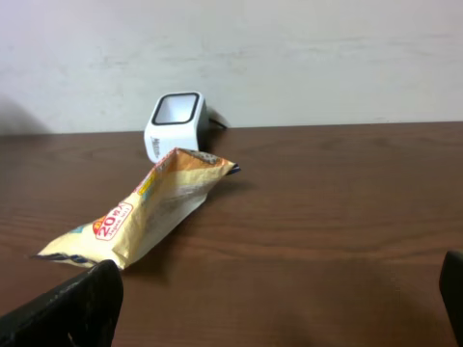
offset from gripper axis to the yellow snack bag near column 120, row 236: 14.0 cm left, then 9.8 cm down.
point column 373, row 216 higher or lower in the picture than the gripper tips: Higher.
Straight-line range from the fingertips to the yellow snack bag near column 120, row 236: 23.2 cm.
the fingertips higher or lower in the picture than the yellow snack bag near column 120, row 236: Lower.
